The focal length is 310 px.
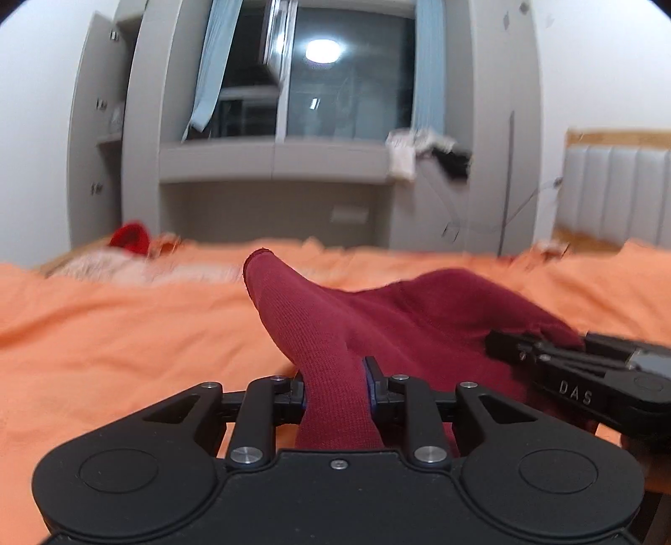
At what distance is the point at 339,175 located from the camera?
1.632 meters

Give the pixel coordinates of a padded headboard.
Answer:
[617, 197]

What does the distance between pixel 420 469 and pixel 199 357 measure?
12.88 inches

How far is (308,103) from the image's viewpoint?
2200mm

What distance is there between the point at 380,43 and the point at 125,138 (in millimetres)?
2152

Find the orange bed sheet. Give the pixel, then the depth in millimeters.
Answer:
(126,327), 349 millimeters

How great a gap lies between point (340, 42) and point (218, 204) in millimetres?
1710

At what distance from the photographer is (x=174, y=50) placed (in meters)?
1.287

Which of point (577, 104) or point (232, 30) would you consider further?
point (232, 30)

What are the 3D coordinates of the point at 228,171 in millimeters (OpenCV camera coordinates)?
(-630, -637, 1560)

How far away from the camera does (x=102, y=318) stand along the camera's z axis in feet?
1.164

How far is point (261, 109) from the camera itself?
6.857 feet

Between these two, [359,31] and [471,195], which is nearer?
[471,195]

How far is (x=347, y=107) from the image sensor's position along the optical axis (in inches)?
89.28

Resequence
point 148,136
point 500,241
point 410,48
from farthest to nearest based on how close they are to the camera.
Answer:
point 410,48
point 500,241
point 148,136

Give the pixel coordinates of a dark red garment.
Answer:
(403,310)

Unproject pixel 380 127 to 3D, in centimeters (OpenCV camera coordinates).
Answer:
(30.3, -133.0, 236.0)

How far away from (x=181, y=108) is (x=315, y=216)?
48.33 inches

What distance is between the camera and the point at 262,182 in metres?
2.068

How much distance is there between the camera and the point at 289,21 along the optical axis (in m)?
1.789
